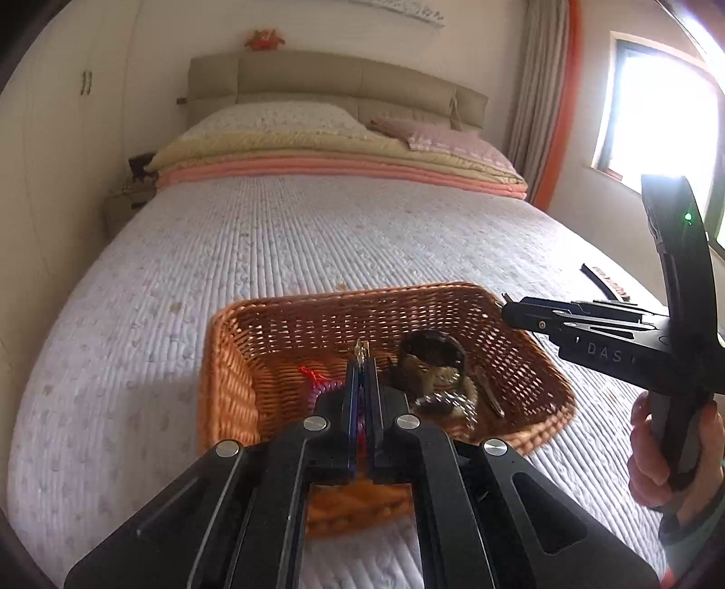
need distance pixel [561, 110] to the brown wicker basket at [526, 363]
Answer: ~213.1 cm
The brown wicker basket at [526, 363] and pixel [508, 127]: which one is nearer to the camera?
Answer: The brown wicker basket at [526, 363]
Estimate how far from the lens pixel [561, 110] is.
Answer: ~124.4 cm
